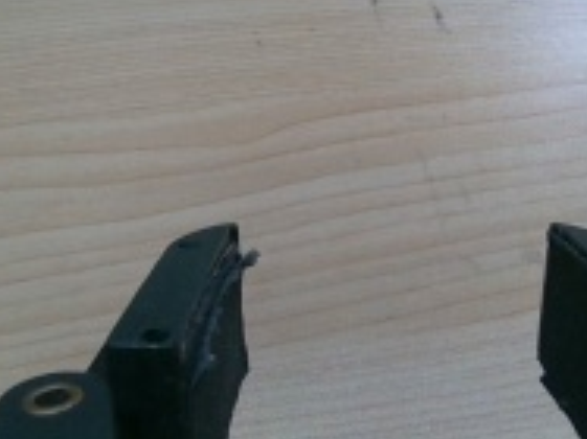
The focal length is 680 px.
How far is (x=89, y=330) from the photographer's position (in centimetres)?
16.9

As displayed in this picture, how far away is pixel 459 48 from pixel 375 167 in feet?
0.200

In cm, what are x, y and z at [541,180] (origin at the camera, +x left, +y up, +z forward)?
(-7.2, 1.1, 19.4)

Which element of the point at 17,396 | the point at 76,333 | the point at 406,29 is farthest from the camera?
the point at 406,29

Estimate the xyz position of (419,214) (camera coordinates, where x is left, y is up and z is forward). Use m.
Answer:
(-0.035, 0.001, 0.188)

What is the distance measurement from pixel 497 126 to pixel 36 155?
13.8 centimetres

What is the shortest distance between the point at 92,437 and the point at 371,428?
0.100 meters

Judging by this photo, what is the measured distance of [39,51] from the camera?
23.2 cm

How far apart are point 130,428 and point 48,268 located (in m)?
0.117

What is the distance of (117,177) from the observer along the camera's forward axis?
0.651 feet

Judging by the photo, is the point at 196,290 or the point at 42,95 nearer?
the point at 196,290

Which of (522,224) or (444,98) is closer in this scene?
(522,224)

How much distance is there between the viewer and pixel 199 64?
0.227 metres

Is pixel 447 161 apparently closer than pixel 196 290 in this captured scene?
No

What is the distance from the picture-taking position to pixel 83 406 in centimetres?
6.7

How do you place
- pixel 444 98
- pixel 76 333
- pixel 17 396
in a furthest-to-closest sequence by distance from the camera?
pixel 444 98
pixel 76 333
pixel 17 396

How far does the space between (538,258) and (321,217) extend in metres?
0.059

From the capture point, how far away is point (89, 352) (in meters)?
0.166

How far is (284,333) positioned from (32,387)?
10.0 cm

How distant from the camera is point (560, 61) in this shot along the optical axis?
0.223m

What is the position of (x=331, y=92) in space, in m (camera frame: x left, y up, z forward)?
(-0.012, 0.040, 0.217)

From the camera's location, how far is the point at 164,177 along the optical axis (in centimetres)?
19.8

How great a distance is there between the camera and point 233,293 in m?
0.096
